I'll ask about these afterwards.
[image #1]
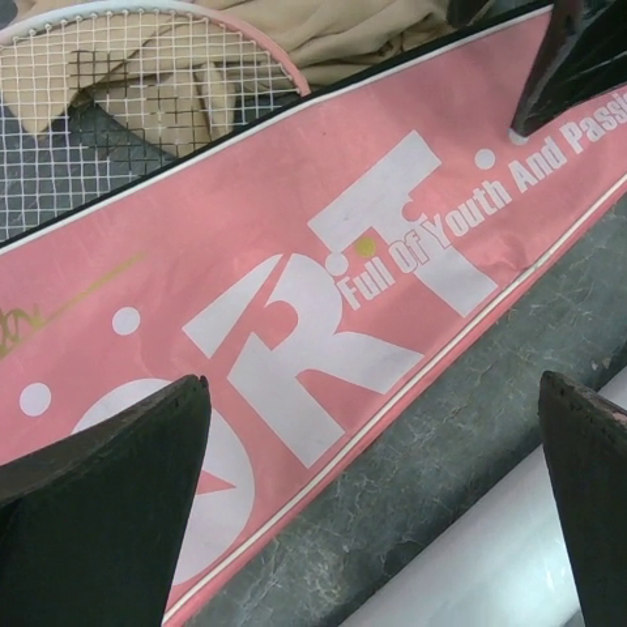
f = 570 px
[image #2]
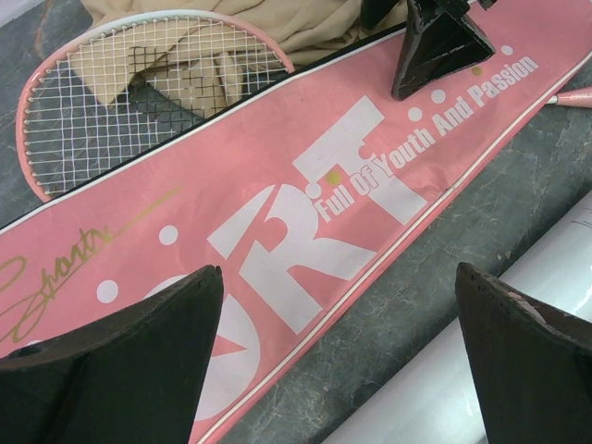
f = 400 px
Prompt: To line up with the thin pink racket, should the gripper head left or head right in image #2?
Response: Left

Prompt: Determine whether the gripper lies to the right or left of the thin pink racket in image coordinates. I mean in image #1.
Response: Right

